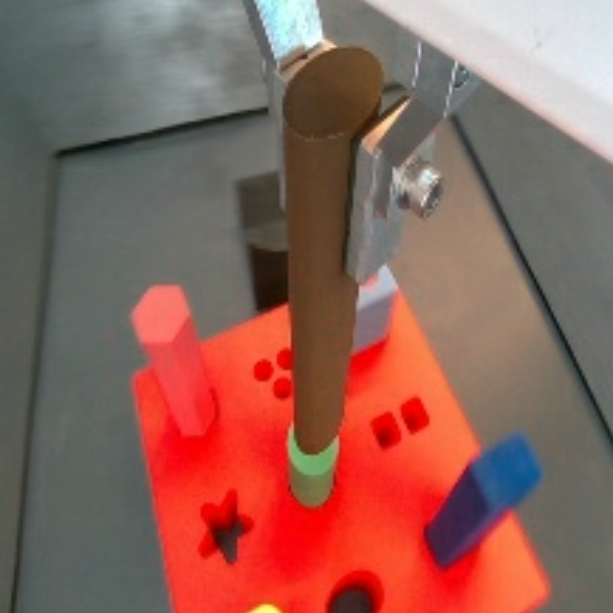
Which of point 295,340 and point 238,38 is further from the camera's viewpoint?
point 238,38

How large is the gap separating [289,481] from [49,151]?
17.03 inches

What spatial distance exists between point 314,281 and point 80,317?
36.4 cm

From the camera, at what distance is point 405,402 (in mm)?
346

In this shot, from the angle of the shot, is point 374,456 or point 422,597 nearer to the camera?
point 422,597

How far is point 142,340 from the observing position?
0.25m

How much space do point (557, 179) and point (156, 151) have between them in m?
0.46

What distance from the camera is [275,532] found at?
0.30 meters

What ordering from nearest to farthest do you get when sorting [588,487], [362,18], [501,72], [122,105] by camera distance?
1. [501,72]
2. [588,487]
3. [122,105]
4. [362,18]

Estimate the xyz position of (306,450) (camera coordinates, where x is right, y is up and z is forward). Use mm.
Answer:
(0, -63, 258)

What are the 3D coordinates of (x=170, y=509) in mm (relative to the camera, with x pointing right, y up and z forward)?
(-94, -106, 307)

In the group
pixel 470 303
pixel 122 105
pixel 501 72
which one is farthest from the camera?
pixel 122 105

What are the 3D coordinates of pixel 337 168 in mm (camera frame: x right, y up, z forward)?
(8, 27, 117)

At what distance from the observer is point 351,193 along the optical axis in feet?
0.41

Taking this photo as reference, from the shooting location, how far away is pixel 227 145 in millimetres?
548

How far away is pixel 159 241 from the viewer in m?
0.48

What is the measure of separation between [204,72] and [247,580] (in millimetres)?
446

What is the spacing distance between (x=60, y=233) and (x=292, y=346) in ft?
1.32

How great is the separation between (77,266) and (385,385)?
333 mm

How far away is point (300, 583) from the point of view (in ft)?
0.94

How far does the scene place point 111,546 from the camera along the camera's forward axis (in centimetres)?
34.2

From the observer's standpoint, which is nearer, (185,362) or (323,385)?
(323,385)

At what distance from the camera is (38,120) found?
522 mm
